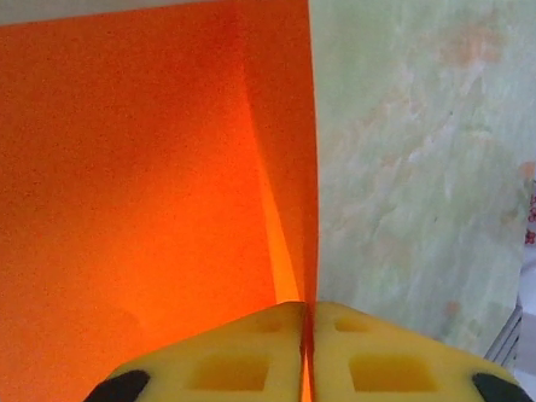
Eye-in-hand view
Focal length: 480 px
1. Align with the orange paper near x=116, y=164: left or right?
Left.
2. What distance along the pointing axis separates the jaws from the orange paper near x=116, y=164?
~0.033 m.
